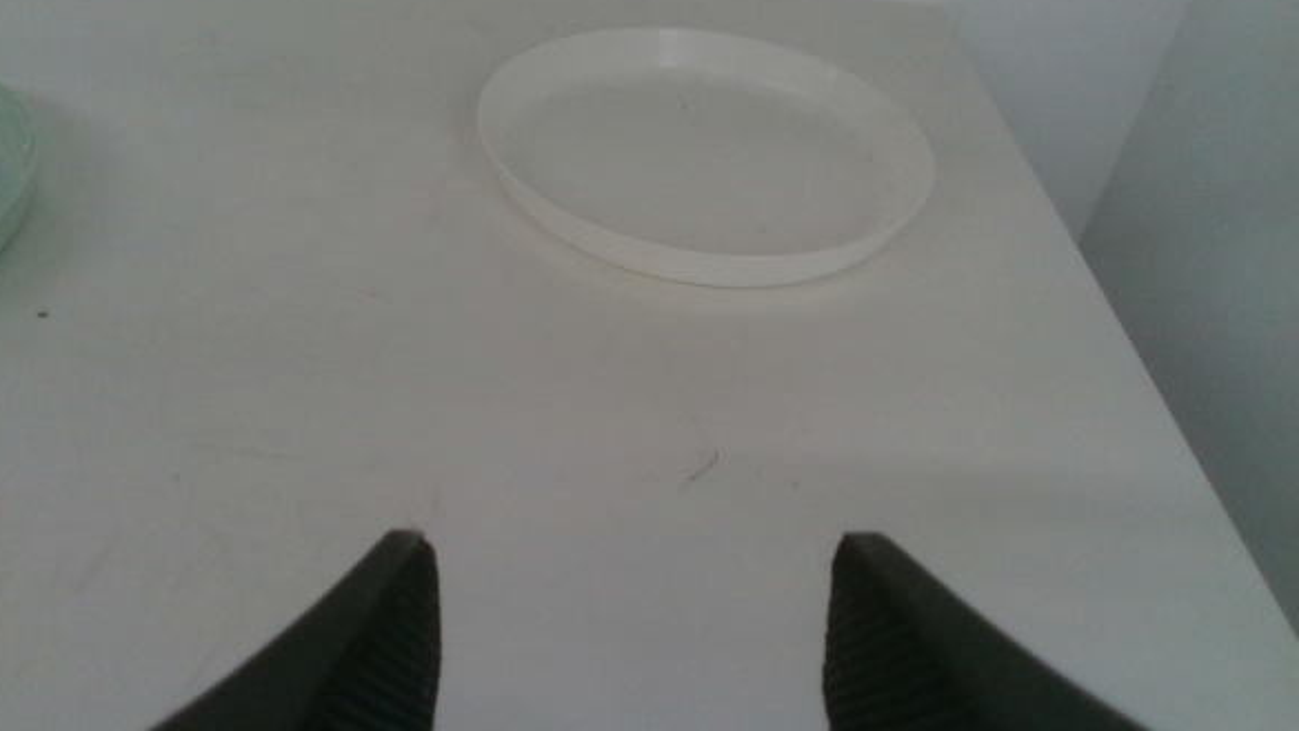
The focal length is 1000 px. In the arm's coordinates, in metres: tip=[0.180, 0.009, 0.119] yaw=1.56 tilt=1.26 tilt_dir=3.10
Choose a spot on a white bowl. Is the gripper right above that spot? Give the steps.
White bowl: at (705, 149)
Where the gripper would land: below the picture
Error right in the picture ≈ 0.052 m
Error up in the picture ≈ 0.323 m
Picture right, in the arm's axes = (cos(yaw), sin(yaw)) = (cos(1.56), sin(1.56)) = (0.011, 1.000)
Picture up, in the arm's axes = (-sin(yaw), cos(yaw)) = (-1.000, 0.011)
Move = error right * picture right + error up * picture up = 0.052 * (0.011, 1.000) + 0.323 * (-1.000, 0.011) = (-0.322, 0.056) m
Goal = tip + move = (0.180, 0.009) + (-0.322, 0.056) = (-0.142, 0.065) m
Length of the move = sqrt((-0.322)^2 + 0.056^2) = 0.327 m
Lined up (within 0.02 m)? 0.327 >= 0.02, so no
